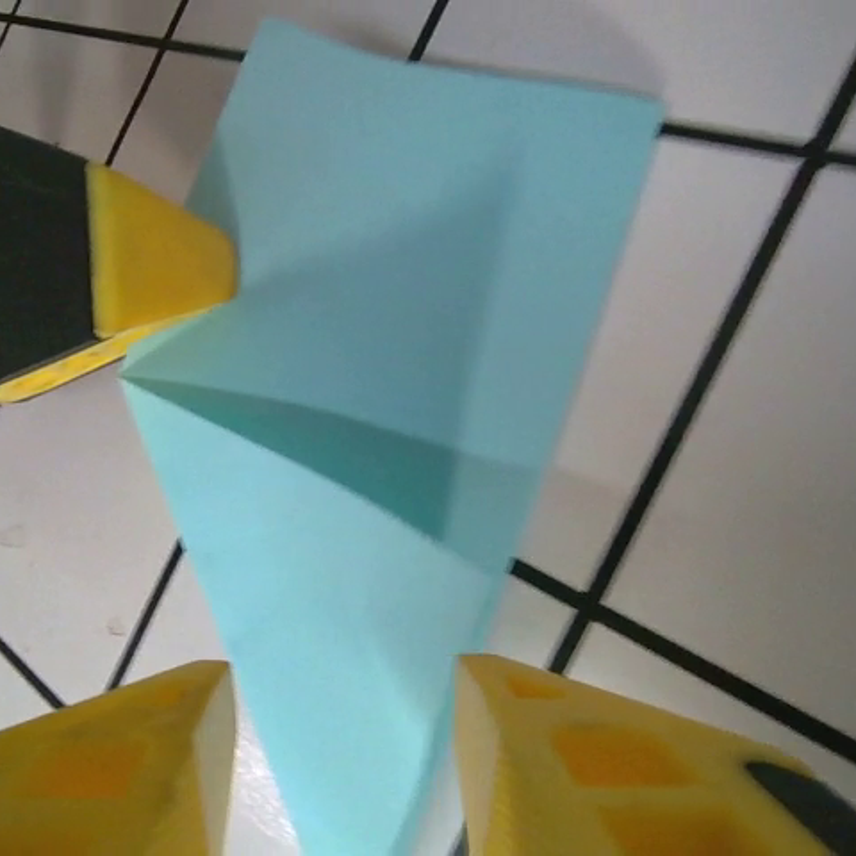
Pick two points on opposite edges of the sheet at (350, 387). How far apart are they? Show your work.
Actual size: about 17.3 cm
Edges: (253, 723), (443, 69)
Size in pixels = sqrt((443 - 253)^2 + (723 - 69)^2) = 681 px
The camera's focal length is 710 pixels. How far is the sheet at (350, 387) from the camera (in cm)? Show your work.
Distance from the camera = focal length * actual size / size in pixels = 710 * 17.3 / 681 = 18.0 cm
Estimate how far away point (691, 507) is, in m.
0.136
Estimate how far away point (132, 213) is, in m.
0.145
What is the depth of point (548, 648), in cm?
14.4
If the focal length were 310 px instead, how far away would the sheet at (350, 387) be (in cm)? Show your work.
Distance from the camera = focal length * actual size / size in pixels = 310 * 17.3 / 681 = 7.9 cm
